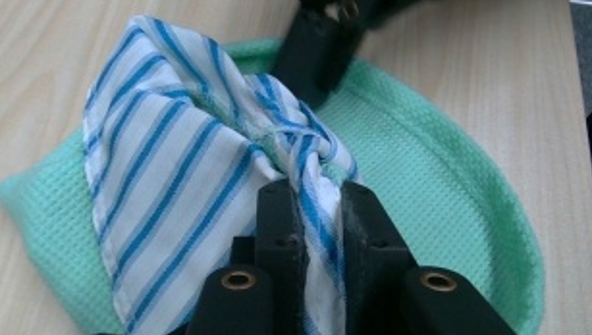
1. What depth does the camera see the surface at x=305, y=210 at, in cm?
9.4 cm
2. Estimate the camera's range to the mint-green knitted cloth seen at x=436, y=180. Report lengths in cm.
17.2 cm
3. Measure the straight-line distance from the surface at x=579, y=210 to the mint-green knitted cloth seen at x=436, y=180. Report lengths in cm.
5.7 cm
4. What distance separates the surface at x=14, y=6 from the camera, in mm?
207 mm
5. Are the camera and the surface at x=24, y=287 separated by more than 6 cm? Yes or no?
yes
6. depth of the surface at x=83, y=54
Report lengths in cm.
19.5 cm
